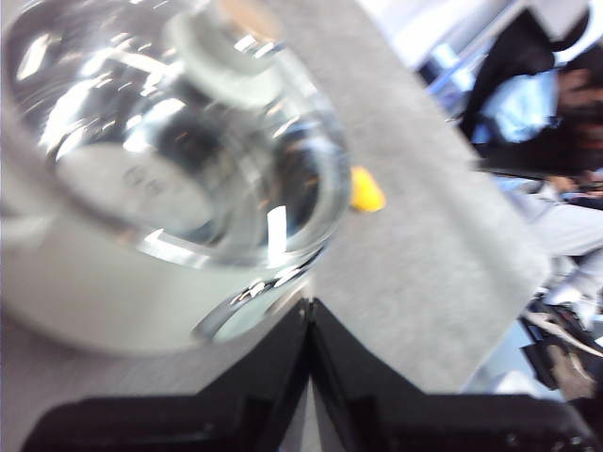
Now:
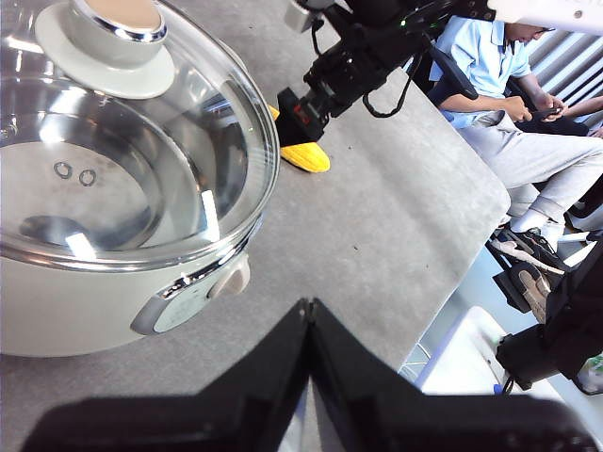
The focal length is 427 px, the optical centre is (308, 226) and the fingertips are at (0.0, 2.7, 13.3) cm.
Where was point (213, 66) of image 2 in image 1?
[306, 93]
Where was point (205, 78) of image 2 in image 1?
[297, 103]
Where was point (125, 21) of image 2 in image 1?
[256, 29]
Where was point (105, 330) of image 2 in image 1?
[163, 329]
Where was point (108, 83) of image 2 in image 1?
[222, 86]
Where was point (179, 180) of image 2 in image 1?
[243, 198]
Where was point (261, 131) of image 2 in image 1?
[337, 158]
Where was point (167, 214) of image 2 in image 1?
[230, 228]
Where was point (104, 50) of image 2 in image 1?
[226, 55]
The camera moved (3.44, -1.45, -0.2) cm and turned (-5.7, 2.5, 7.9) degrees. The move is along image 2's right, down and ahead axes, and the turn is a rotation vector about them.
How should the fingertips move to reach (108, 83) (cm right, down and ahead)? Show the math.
In image 1: (222, 86)
Lens distortion: small
Without the rotation = (222, 86) rotated by (5.7, -2.5, -7.9) degrees = (176, 51)
Shift in x = 176 - 108 = 68 px
Pixels from centre = 176 - 308 = -132 px
Depth = (focal length × move right - pixels from centre × move ahead) / shift = (427 × 3.44 - (-132) × (-0.2)) / 68 = (1468.88 - 26.4) / 68 = 1442.48 / 68 = 21.2 cm
Right of the camera = (x - centre x) × depth / focal length = (108 - 308) × 21.2 / 427 = -9.9 cm
Down from the camera = (y - centre y) × depth / focal length = (83 - 226) × 21.2 / 427 = -7.1 cm
Offset = (right, down, depth) - fingertips = (-9.9, -7.1, 21.2) - (0.0, 2.7, 13.3) = (-9.9, -9.8, 7.9) cm
Between the fingers? no
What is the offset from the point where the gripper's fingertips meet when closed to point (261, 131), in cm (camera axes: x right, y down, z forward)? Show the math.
In image 1: (337, 158)
Lens distortion: small
Without the rotation = (337, 158) rotated by (5.7, -2.5, -7.9) degrees = (306, 112)
Shift in x = 306 - 261 = 45 px
Pixels from centre = 306 - 308 = -2 px
Depth = (focal length × move right - pixels from centre × move ahead) / shift = (427 × 3.44 - (-2) × (-0.2)) / 45 = (1468.88 - 0.4) / 45 = 1468.48 / 45 = 32.6 cm
Right of the camera = (x - centre x) × depth / focal length = (261 - 308) × 32.6 / 427 = -3.6 cm
Down from the camera = (y - centre y) × depth / focal length = (131 - 226) × 32.6 / 427 = -7.3 cm
Offset = (right, down, depth) - fingertips = (-3.6, -7.3, 32.6) - (0.0, 2.7, 13.3) = (-3.6, -10.0, 19.3) cm
Between the fingers? no
